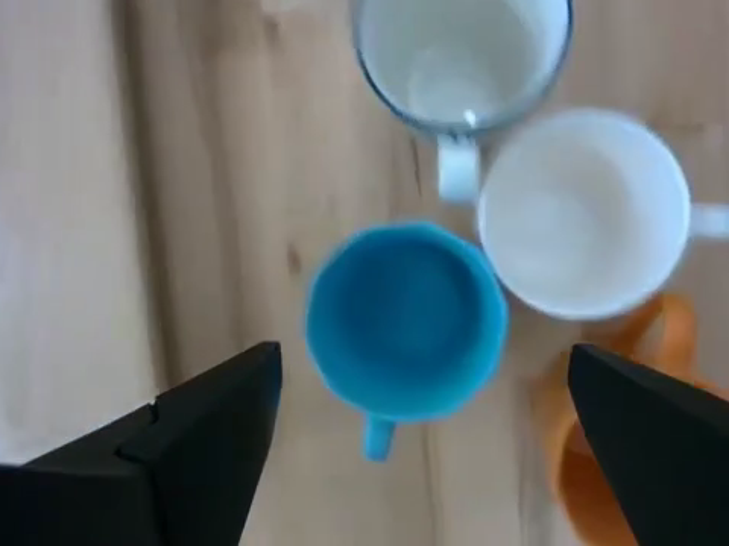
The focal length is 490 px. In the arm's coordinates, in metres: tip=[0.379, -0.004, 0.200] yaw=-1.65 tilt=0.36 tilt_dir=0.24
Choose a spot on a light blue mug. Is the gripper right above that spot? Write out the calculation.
Light blue mug: pixel (406, 319)
Spot straight below the gripper: (437, 307)
Offset right in the image ≈ -0.018 m
Offset up in the image ≈ -0.007 m
Image right, in the arm's axes = (cos(yaw), sin(yaw)) = (cos(-1.65), sin(-1.65)) = (-0.079, -0.997)
Image up, in the arm's axes = (-sin(yaw), cos(yaw)) = (0.997, -0.079)
Move = offset right * image right + offset up * image up = -0.018 * (-0.079, -0.997) + (-0.007) * (0.997, -0.079) = (-0.006, 0.018) m
New position = tip + move = (0.379, -0.004) + (-0.006, 0.018) = (0.373, 0.014) m
Length of the move = sqrt((-0.006)^2 + 0.018^2) = 0.019 m
Lined up (within 0.02 m)? 0.019 < 0.02, so yes
